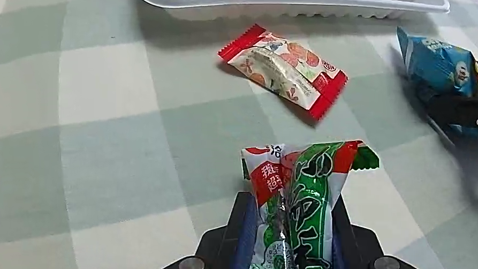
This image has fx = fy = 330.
The red-and-white candy pack at (281, 71) lies at roughly 18.3 cm from the camera.
The span of the red-and-white candy pack at (281, 71) along its longest direction is 7.2 cm.
The green snack pack at (298, 231) appears at a camera distance of 9.8 cm.
